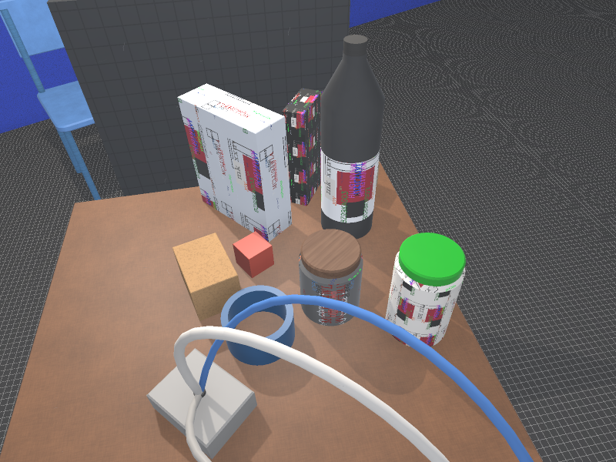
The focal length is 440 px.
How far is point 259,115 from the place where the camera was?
62.6cm

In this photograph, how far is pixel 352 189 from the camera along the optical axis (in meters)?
0.660

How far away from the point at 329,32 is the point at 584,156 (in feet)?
6.508

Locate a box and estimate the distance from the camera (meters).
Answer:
(303,145), 0.710 meters

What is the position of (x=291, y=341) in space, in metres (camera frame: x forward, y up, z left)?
(0.584, -0.146, 0.022)

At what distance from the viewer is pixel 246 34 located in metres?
0.973

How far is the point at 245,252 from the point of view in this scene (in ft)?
2.165

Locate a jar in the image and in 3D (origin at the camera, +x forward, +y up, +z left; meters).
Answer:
[426,286], at (0.500, -0.062, -0.134)

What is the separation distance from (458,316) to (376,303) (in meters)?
0.115

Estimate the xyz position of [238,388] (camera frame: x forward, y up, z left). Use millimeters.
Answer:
(511, -183, 81)

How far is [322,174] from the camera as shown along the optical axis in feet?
2.225

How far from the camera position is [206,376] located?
491 mm

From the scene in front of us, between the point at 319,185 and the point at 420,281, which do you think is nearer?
the point at 420,281

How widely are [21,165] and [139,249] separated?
2191 millimetres

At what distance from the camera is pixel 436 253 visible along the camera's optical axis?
0.514 metres

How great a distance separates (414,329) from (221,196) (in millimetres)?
392

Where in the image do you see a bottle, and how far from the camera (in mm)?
(350, 141), 602 mm

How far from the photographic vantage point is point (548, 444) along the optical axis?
4.320 feet

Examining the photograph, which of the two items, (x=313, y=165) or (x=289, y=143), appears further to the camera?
(x=313, y=165)

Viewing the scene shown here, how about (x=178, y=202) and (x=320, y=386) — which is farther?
(x=178, y=202)
